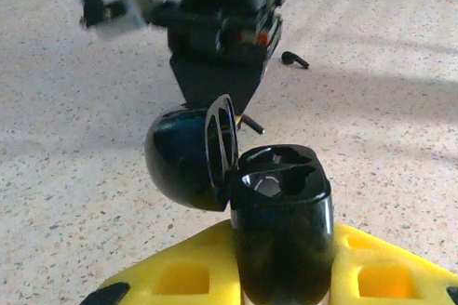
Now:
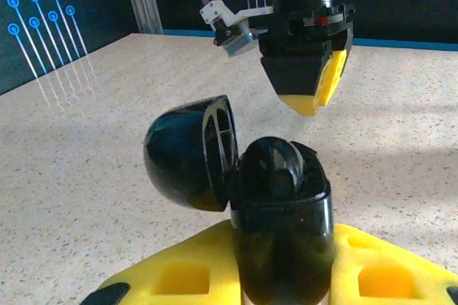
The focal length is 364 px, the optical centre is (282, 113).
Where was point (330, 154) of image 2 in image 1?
[320, 69]
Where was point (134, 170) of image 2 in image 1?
[135, 57]
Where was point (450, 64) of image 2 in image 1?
[451, 7]
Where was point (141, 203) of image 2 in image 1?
[140, 85]
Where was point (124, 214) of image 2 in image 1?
[124, 92]
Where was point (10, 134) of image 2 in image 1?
[13, 10]
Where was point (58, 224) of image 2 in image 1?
[62, 93]
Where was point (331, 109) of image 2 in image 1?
[329, 30]
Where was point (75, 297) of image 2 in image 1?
[78, 150]
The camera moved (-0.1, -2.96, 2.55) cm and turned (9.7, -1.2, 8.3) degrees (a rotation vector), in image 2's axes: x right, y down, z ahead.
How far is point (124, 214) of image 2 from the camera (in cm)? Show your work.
Match in image 1: (124, 92)
Lens distortion: small
Corrected for the turn = (124, 92) rotated by (-9.7, 1.2, -8.3) degrees = (135, 176)
Shift in y = 176 - 214 = -38 px
Pixels from centre = 176 - 113 = 63 px
Depth = (focal length * move down - pixels from centre * move ahead) / shift = (364 * (-2.96) - 63 * 2.55) / (-38) = (-1077.44 - 160.65) / (-38) = -1238.09 / (-38) = 32.6 cm
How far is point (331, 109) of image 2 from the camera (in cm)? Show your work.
Match in image 1: (329, 30)
Lens distortion: small
Corrected for the turn = (329, 30) rotated by (-9.7, 1.2, -8.3) degrees = (328, 86)
Shift in y = 86 - 109 = -23 px
Pixels from centre = 86 - 113 = -27 px
Depth = (focal length * move down - pixels from centre * move ahead) / shift = (364 * (-2.96) - (-27) * 2.55) / (-23) = (-1077.44 - (-68.85)) / (-23) = -1008.59 / (-23) = 43.9 cm
